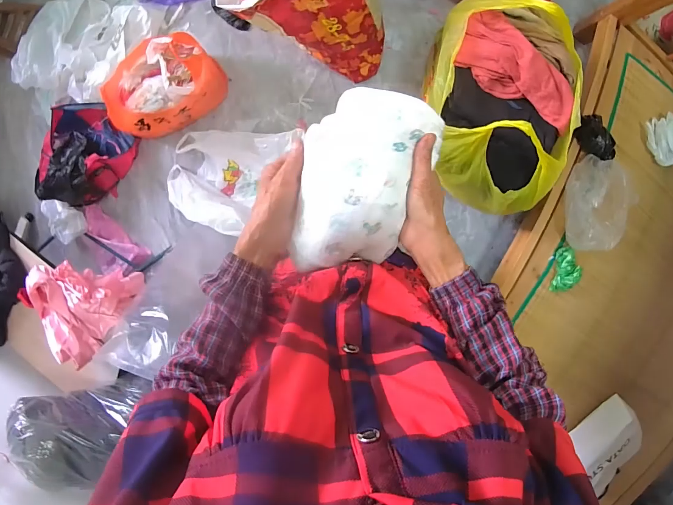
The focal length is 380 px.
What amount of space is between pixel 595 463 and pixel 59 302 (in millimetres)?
1630

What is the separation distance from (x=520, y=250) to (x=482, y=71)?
48.9 cm

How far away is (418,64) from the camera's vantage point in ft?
3.673

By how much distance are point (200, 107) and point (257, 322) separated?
3.020 feet

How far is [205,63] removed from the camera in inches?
36.84

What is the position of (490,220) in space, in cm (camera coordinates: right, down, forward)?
(52.7, -11.1, 121.0)

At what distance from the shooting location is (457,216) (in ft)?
3.905

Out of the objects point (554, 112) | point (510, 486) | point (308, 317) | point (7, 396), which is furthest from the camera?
point (7, 396)

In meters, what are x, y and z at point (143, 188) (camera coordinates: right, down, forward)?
(-0.701, -0.242, 1.237)

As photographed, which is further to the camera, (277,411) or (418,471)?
(277,411)

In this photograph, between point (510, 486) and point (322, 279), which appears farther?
point (322, 279)

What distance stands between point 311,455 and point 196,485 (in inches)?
2.85

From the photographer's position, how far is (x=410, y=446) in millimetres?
215

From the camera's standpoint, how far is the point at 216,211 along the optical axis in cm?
106.3

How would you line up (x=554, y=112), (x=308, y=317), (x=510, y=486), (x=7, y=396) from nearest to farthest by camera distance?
1. (x=510, y=486)
2. (x=308, y=317)
3. (x=554, y=112)
4. (x=7, y=396)

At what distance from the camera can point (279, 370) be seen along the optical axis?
25.4 cm

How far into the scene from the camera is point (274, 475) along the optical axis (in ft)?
0.605

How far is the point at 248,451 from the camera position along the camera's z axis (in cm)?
19.4

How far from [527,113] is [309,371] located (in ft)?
2.233

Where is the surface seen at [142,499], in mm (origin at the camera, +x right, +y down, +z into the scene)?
(-110, 146, 164)

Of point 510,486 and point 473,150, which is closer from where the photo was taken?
point 510,486

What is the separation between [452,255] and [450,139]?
37.5 cm

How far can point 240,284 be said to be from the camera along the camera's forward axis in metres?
0.370
